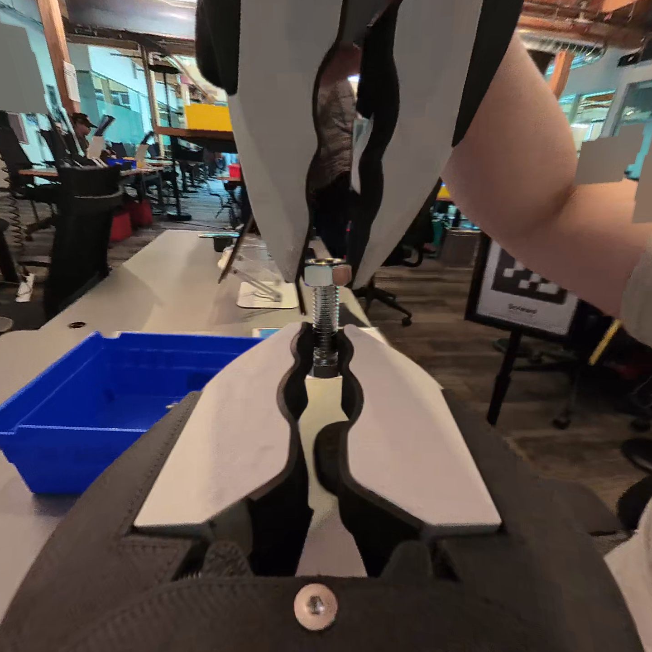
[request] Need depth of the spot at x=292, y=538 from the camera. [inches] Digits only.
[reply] 14.0
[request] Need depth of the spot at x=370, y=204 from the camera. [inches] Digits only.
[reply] 4.9
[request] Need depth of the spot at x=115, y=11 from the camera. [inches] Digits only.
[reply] 202.3
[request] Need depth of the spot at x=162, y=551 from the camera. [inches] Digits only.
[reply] 2.3
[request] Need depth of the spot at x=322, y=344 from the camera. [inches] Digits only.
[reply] 5.2
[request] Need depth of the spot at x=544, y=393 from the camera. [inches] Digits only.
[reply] 76.9
